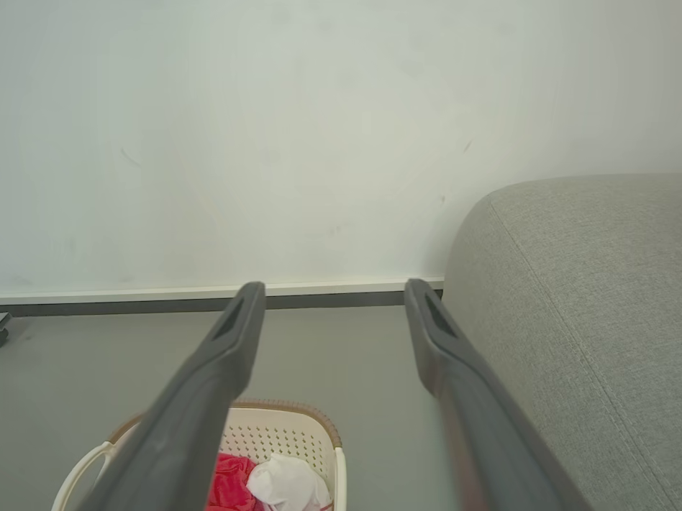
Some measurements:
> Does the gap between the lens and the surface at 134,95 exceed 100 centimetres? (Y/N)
N
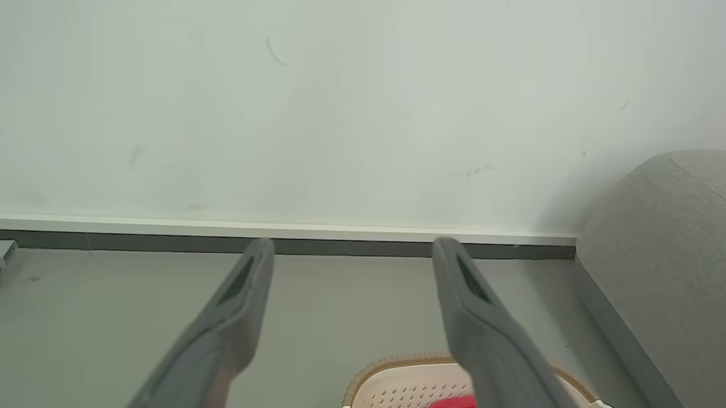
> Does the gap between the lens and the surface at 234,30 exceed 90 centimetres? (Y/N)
N
